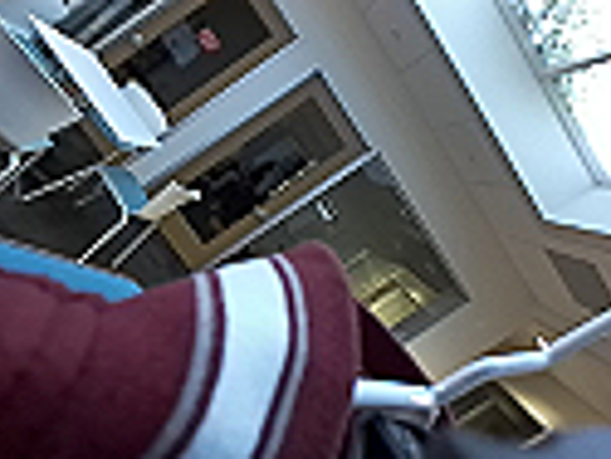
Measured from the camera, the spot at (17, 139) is 1.88 m away.
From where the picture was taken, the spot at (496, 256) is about 4.07 m away.
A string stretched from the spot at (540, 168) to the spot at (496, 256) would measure 1.18 m.
